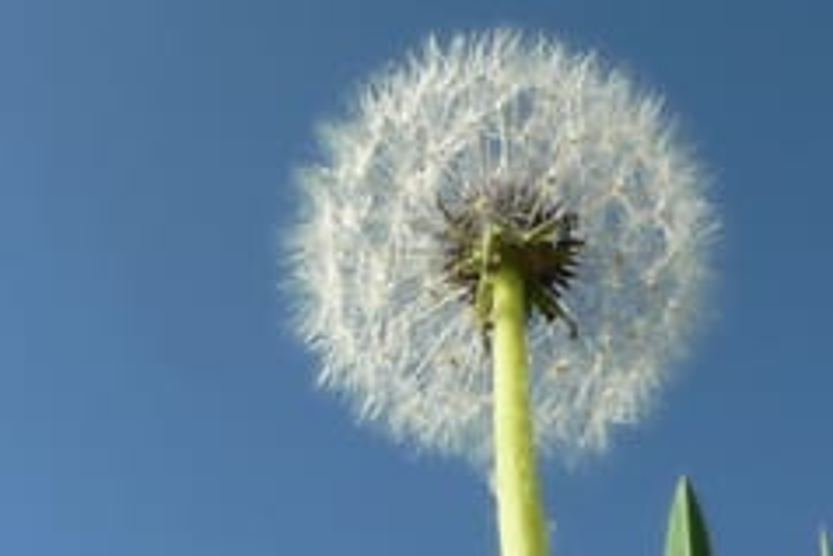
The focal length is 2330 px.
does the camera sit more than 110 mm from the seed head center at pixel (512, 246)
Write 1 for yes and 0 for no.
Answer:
1
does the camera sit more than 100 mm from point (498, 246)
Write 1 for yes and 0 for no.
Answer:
1
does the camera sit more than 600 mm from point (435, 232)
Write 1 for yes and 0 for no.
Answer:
0
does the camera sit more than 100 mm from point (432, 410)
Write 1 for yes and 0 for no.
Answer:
1
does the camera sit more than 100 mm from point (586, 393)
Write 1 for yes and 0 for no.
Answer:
1
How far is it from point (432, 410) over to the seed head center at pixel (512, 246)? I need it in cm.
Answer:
approx. 3.0 cm
